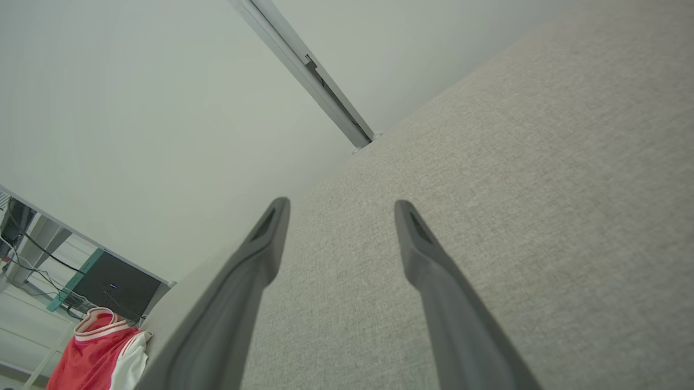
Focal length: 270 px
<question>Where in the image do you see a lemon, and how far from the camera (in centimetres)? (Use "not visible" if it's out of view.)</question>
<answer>not visible</answer>
<question>Find the dark box. Give the pixel, then the depth in centimetres. (Use "not visible" if it's out of view.)</question>
<answer>(109, 284), 159.3 cm</answer>
